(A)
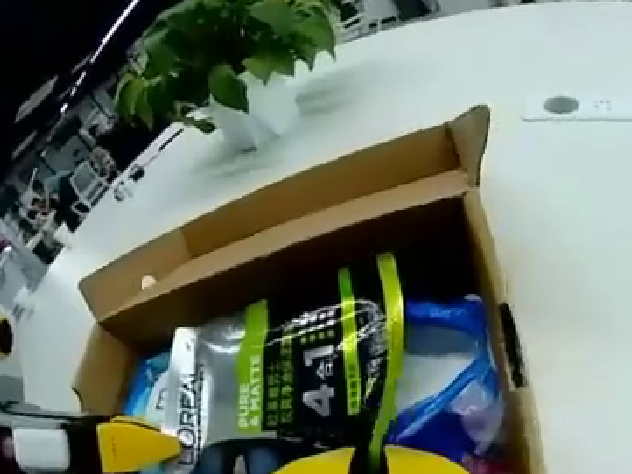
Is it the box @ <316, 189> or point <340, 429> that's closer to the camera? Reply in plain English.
Looking at the box @ <316, 189> and point <340, 429>, the camera sits closer to point <340, 429>.
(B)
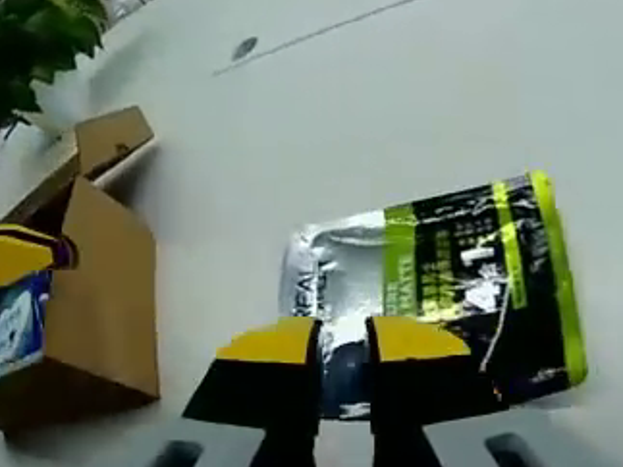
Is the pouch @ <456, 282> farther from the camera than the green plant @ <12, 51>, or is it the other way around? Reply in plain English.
Of the pouch @ <456, 282> and the green plant @ <12, 51>, the one farther from the camera is the green plant.
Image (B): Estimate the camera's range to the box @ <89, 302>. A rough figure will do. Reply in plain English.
The range from the camera to the box @ <89, 302> is 234mm.
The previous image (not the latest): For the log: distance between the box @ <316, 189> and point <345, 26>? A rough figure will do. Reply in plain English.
Going straight from the box @ <316, 189> to point <345, 26> covers 4603mm.
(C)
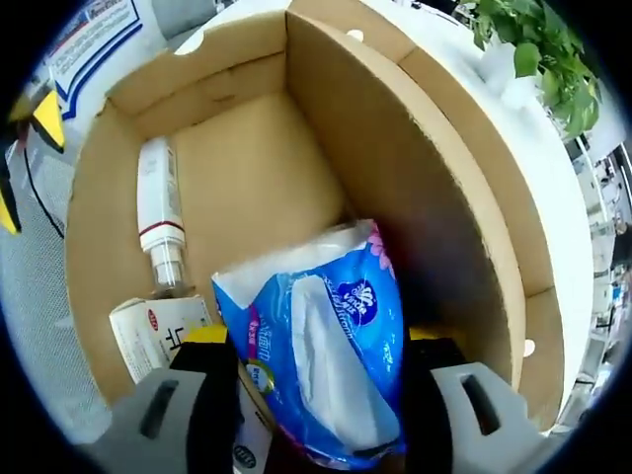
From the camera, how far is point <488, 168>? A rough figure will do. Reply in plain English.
The photo places point <488, 168> at a depth of 137mm.
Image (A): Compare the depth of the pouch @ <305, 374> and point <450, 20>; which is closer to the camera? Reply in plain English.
Of the pouch @ <305, 374> and point <450, 20>, the camera is closer to the pouch @ <305, 374>.
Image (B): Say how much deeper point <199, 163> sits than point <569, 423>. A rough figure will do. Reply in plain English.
Along the optical axis, point <199, 163> is offset behind point <569, 423> by 233mm.
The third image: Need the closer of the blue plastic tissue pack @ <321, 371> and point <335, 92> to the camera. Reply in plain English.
Between point <335, 92> and the blue plastic tissue pack @ <321, 371>, the nearer to the camera turns out to be the blue plastic tissue pack @ <321, 371>.
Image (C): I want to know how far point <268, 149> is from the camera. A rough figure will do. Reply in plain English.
The distance from the camera to point <268, 149> is 146mm.
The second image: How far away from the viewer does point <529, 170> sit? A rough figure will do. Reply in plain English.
The range from the camera to point <529, 170> is 202mm.
